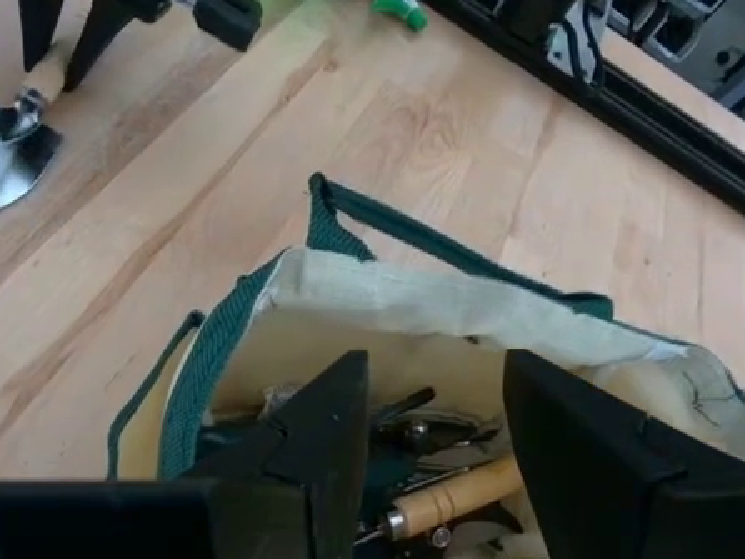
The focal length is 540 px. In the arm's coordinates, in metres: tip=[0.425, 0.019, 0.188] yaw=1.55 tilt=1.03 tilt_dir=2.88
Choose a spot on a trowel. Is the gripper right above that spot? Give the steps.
Trowel: at (4, 144)
Where the gripper would land: (259, 535)
Offset right in the picture ~ -0.167 m
Offset up in the picture ~ 0.180 m
Picture right, in the arm's axes = (cos(yaw), sin(yaw)) = (cos(1.55), sin(1.55)) = (0.021, 1.000)
Picture up, in the arm's axes = (-sin(yaw), cos(yaw)) = (-1.000, 0.021)
Move = offset right * picture right + offset up * picture up = -0.167 * (0.021, 1.000) + 0.180 * (-1.000, 0.021) = (-0.184, -0.163) m
Target = tip + move = (0.425, 0.019) + (-0.184, -0.163) = (0.241, -0.144) m
Distance to move = sqrt((-0.184)**2 + (-0.163)**2) = 0.246 m
Lined up (within 0.02 m)? 0.246 >= 0.02, so no
